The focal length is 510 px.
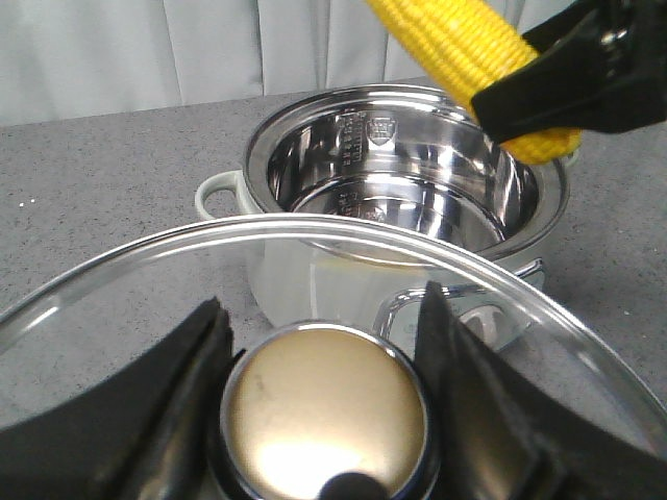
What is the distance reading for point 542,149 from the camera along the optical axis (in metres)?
0.283

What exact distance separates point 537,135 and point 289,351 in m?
0.220

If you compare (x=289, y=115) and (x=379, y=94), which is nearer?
(x=289, y=115)

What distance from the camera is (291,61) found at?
72.4 cm

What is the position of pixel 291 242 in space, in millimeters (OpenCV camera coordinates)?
(-24, 9, 285)

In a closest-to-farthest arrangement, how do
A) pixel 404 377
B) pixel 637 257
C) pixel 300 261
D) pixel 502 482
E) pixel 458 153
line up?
pixel 502 482
pixel 404 377
pixel 300 261
pixel 458 153
pixel 637 257

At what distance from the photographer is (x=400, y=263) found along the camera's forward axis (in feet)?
0.852

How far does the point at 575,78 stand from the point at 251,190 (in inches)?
7.95

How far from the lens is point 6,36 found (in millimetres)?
599

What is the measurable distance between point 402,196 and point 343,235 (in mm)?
275

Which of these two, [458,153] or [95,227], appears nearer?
[458,153]

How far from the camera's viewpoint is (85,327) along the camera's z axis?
0.421 metres

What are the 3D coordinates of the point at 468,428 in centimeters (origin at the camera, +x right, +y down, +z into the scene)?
(2.3, 3.5, 8.8)

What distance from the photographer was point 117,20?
24.55 inches

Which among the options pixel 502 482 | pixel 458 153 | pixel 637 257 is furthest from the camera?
pixel 637 257

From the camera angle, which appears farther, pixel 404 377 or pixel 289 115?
pixel 289 115

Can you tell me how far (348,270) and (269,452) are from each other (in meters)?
0.200

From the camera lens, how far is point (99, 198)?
554 millimetres

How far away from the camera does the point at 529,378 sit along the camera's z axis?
1.064ft

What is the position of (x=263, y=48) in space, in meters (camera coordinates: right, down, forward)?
(-0.097, -0.242, 0.695)

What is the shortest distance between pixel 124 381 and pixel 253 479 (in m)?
0.026

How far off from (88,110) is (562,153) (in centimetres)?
61.8

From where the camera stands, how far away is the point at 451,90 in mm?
295
